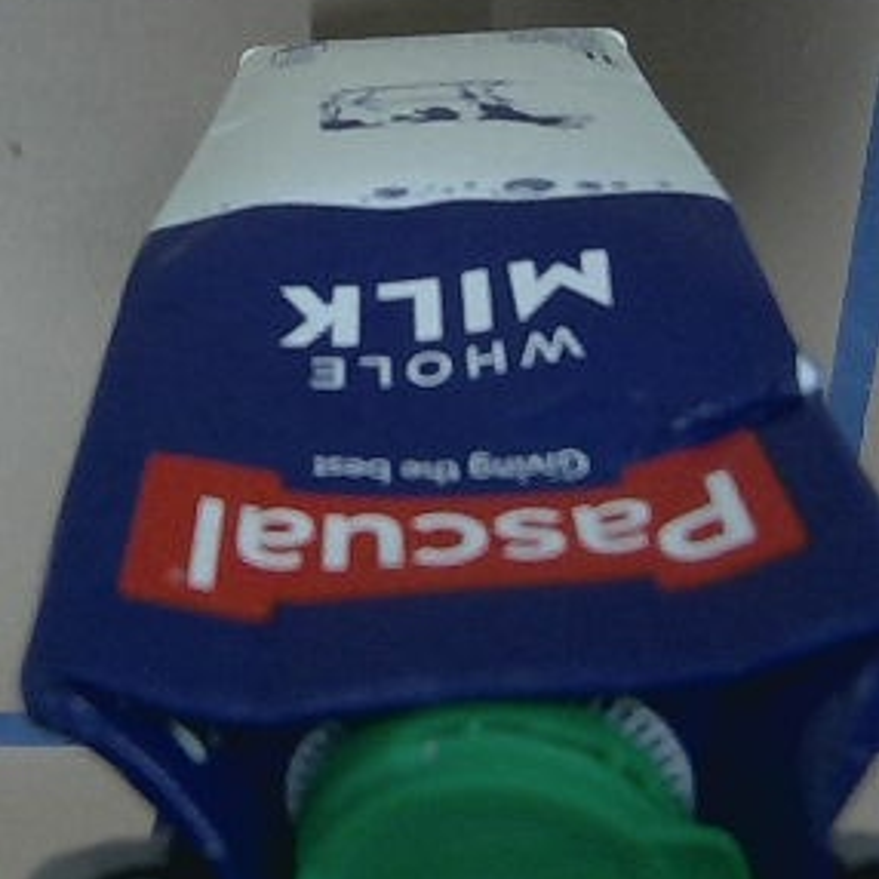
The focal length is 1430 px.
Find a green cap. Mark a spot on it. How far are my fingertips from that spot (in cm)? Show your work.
Where the fingertips would meet: pixel (452, 763), depth ~ 16.0 cm
Green cap: pixel (487, 846), depth ~ 10.6 cm
Ahead = object depth - fingertip depth = 10.6 - 16.0 = -5.4 cm
Right of the fingertips ~ -0.1 cm
Down from the fingertips ~ -1.3 cm
Straight-line distance = sqrt(ahead**2 + right**2 + down**2) = sqrt((-5.4)**2 + (-0.1)**2 + (-1.3)**2) = 5.6 cm
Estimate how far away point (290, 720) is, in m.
0.109
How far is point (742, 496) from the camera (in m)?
0.124
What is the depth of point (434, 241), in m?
0.167
